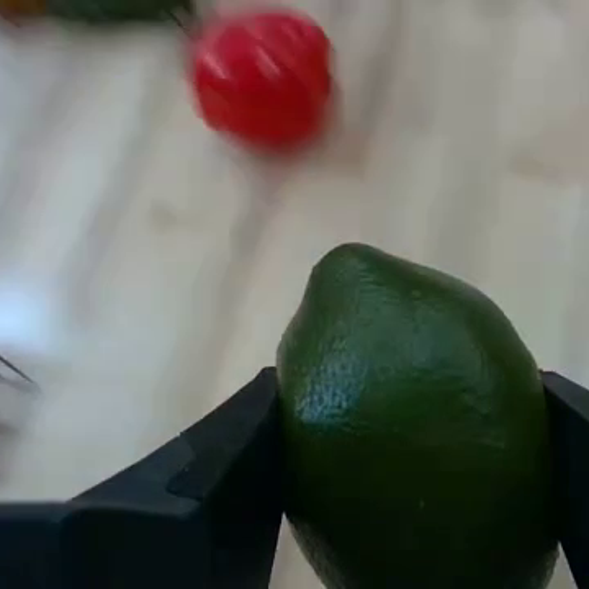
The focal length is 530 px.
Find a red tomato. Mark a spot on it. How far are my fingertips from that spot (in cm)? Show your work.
Where the fingertips would meet: pixel (413, 392), depth ≈ 11.0 cm
Red tomato: pixel (264, 49), depth ≈ 29.0 cm
Forward = object depth - fingertip depth = 29.0 - 11.0 = 18.0 cm
Right of the fingertips ≈ -6.5 cm
Down from the fingertips ≈ -15.6 cm
Total distance = sqrt(forward^2 + right^2 + down^2) = sqrt(18.0^2 + (-6.5)^2 + (-15.6)^2) = 24.7 cm
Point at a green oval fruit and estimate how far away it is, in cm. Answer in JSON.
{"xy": [416, 434], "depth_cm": 7.9}
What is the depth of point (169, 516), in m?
0.053
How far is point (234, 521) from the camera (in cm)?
7.0
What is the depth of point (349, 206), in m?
0.320
